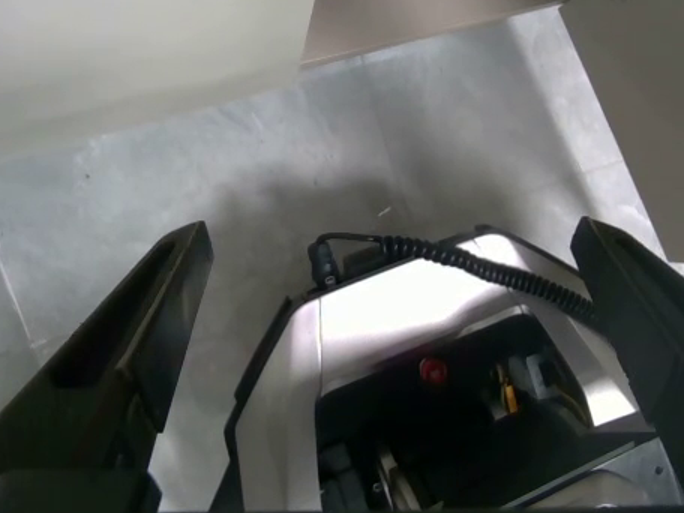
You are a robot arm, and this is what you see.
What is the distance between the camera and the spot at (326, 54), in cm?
Estimated at 55.7 cm.
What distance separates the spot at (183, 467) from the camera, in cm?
The spot at (183, 467) sits about 69.6 cm away.
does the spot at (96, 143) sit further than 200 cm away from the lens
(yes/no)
No
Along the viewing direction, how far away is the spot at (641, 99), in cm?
57.3 cm, roughly.
